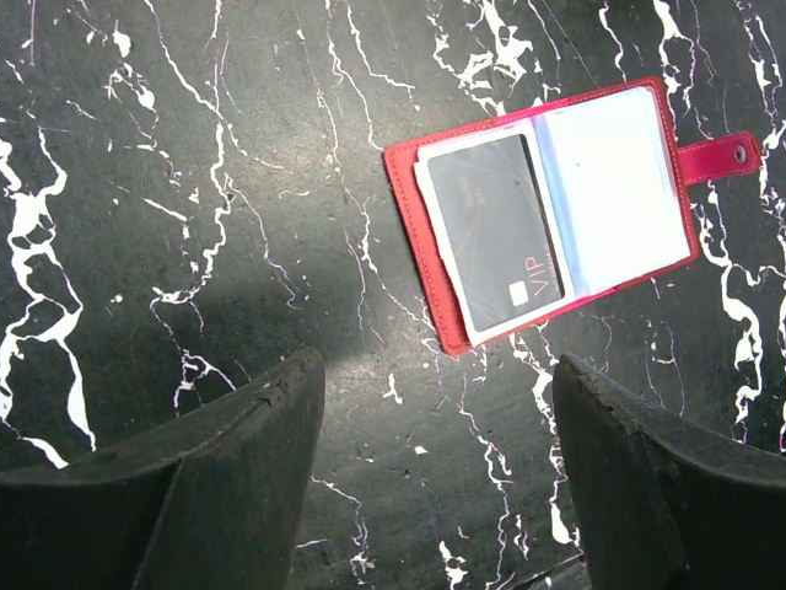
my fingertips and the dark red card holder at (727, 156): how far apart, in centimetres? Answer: Around 22.0 centimetres
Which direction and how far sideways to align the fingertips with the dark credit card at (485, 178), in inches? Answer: 0.9 inches right
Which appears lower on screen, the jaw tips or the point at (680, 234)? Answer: The jaw tips
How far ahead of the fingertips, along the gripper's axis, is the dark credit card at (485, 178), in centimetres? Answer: Around 12.4 centimetres
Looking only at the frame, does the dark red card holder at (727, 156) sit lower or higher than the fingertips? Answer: Higher
